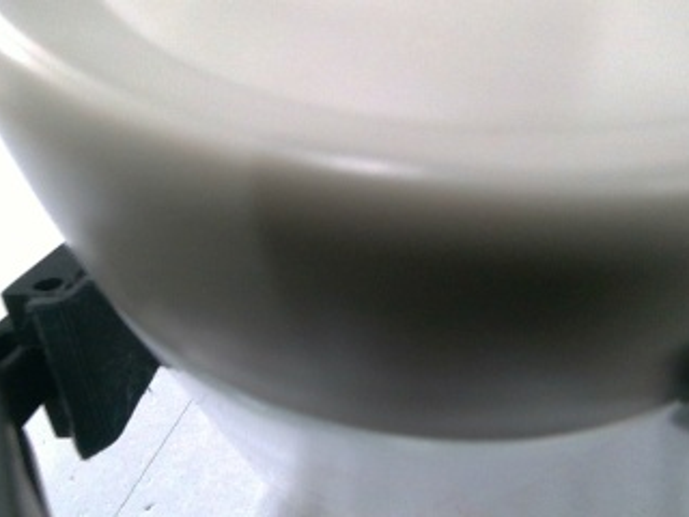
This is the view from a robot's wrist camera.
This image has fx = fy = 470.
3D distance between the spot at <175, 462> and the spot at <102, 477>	2.5 centimetres
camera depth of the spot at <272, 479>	16.3 centimetres
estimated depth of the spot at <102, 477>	16.6 centimetres
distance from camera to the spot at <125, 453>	17.0 centimetres
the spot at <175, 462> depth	16.9 centimetres
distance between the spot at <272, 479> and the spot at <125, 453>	5.4 centimetres
